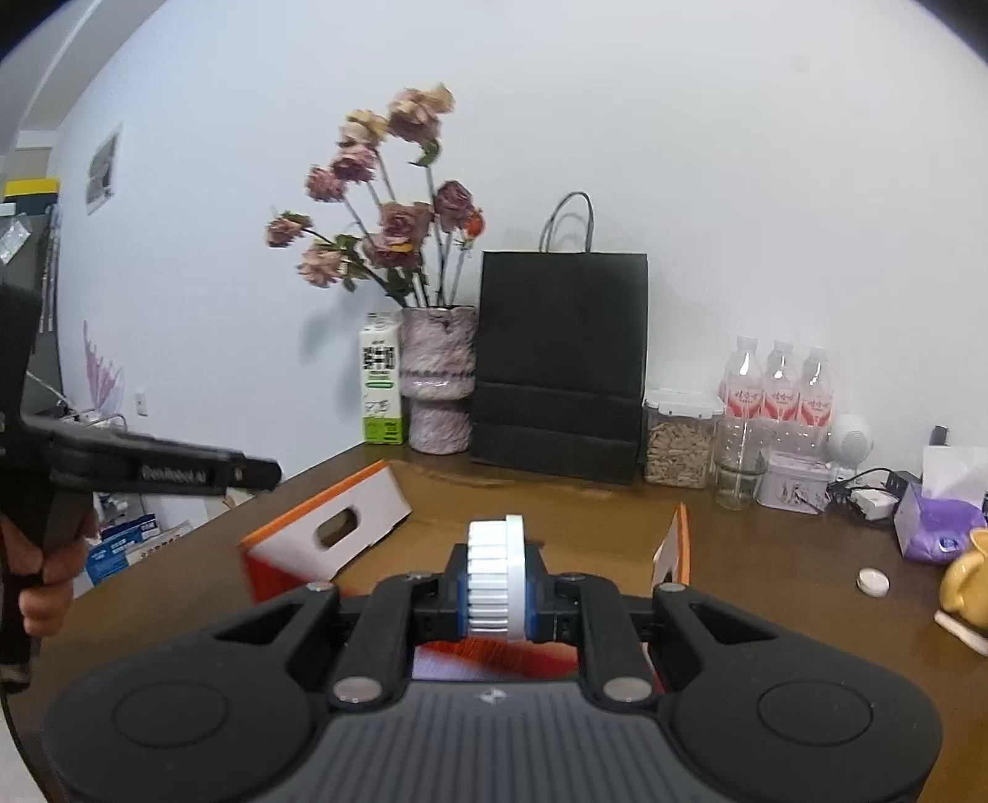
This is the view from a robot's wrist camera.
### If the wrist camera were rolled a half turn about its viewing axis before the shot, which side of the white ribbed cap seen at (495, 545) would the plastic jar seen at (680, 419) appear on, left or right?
Left.

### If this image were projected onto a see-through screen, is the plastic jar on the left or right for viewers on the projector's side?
Right.

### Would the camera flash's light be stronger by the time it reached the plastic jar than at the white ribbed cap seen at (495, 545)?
No.

